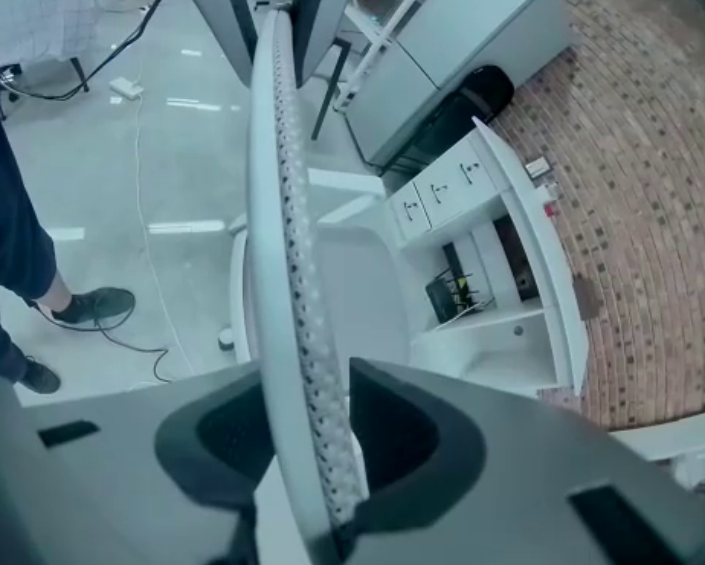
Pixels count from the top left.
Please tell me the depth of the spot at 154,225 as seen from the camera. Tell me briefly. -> That's 653 mm.
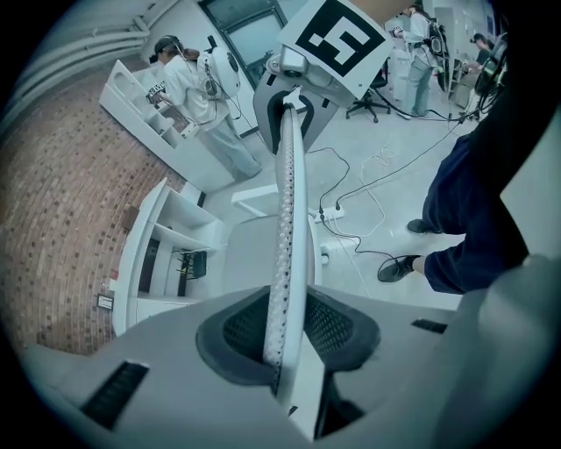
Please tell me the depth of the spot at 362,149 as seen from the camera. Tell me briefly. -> That's 1075 mm.
